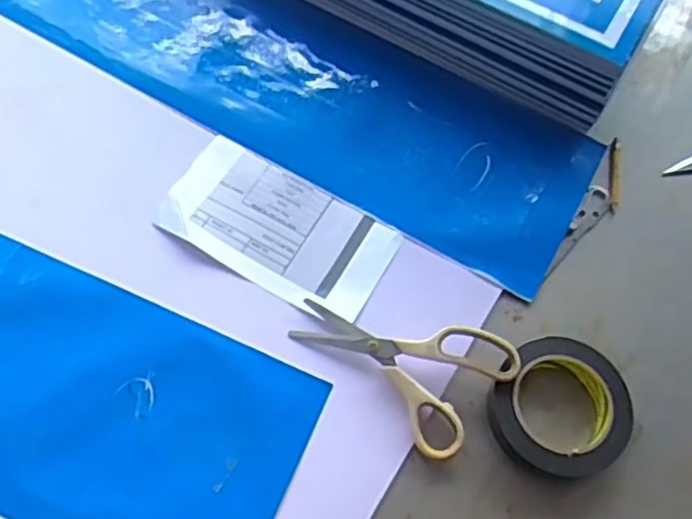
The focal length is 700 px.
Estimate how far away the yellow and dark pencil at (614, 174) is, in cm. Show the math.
Edges: (614, 137), (613, 213)
True size across the line of sight ≈ 7.6 cm
Apparent size = sqrt((614 - 613)^2 + (213 - 137)^2) = 76 px
Distance from the camera = focal length * true size / apparent size = 700 * 7.6 / 76 = 70.0 cm
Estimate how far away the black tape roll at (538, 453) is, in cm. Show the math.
Edges: (487, 406), (632, 406)
True size across the line of sight ≈ 12.0 cm
Apparent size = 632 - 487 = 145 px
Distance from the camera = focal length * true size / apparent size = 700 * 12.0 / 145 = 57.9 cm
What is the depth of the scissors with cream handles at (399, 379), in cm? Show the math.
Edges: (304, 302), (464, 428)
True size across the line of sight ≈ 17.1 cm
Apparent size = sqrt((464 - 304)^2 + (428 - 302)^2) = 204 px
Distance from the camera = focal length * true size / apparent size = 700 * 17.1 / 204 = 58.7 cm
